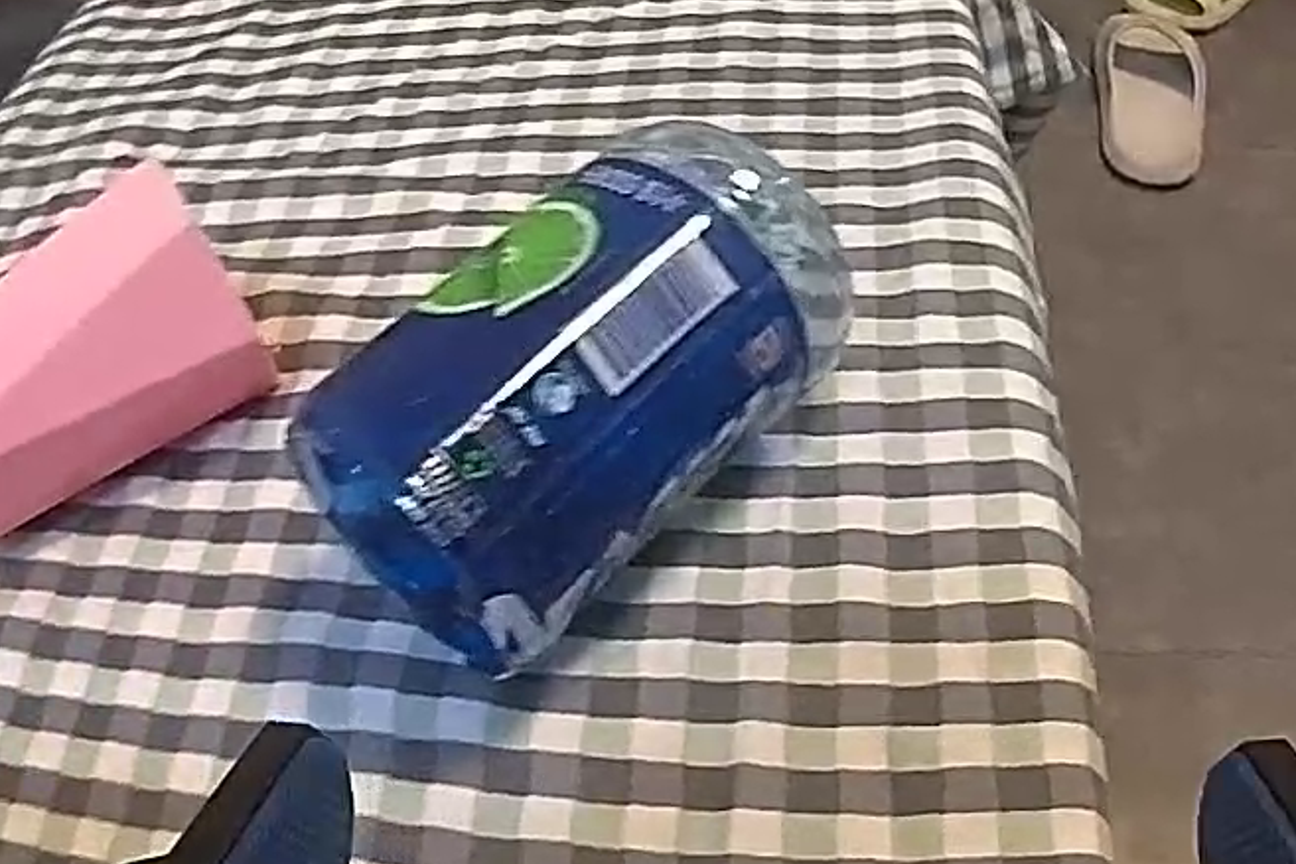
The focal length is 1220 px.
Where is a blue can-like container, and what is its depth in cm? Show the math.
Location: (655, 310)
Edge pixels: (465, 256), (693, 488)
Apparent size = sqrt((693 - 465)^2 + (488 - 256)^2) = 325 px
Physical size: about 6.4 cm
Distance from the camera = focal length * physical size / apparent size = 1220 * 6.4 / 325 = 24.0 cm
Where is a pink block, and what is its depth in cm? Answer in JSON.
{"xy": [107, 338], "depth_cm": 25.6}
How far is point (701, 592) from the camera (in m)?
0.257
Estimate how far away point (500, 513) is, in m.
0.207
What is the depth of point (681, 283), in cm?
23.3
